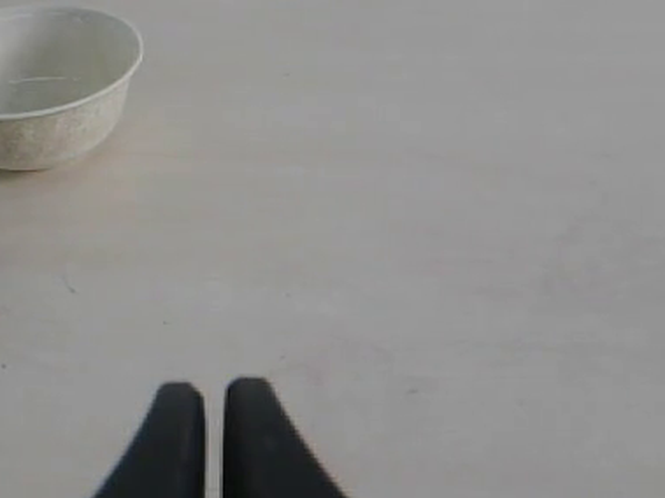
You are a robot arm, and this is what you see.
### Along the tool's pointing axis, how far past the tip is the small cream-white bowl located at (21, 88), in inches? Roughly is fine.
Approx. 16 inches

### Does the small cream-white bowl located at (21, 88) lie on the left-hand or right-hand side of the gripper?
Left

